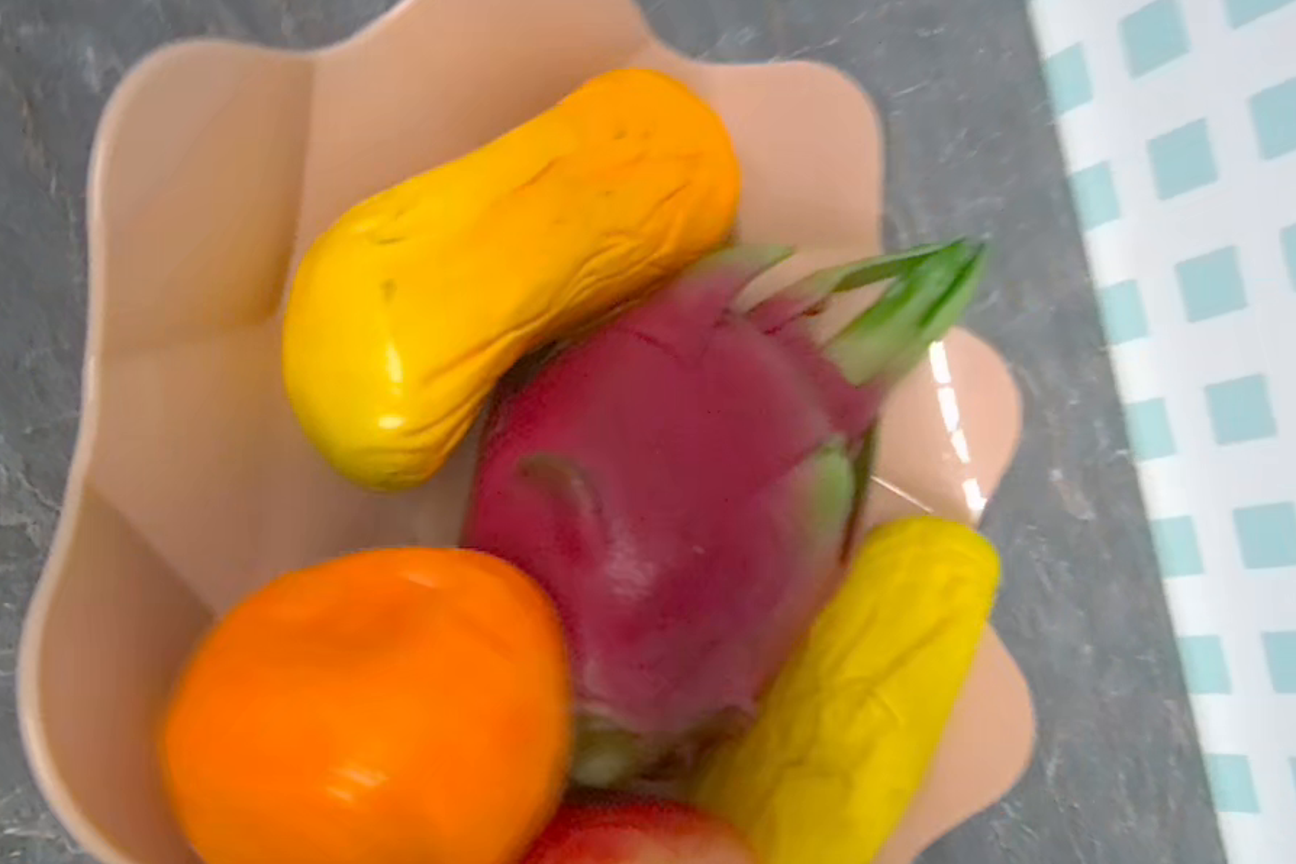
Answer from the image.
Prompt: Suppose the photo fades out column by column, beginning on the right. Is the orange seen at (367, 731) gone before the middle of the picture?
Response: no

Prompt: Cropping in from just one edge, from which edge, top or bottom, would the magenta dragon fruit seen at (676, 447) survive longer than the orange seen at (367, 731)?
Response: bottom

